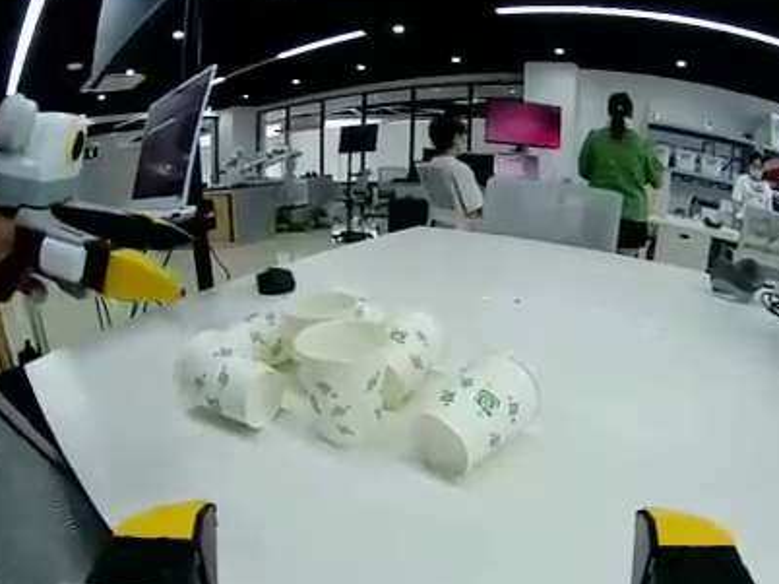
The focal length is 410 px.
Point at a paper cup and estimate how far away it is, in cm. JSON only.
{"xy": [413, 334], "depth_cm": 36.9}
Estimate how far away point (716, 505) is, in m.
0.224
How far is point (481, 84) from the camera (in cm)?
498.6
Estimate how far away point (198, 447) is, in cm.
28.9
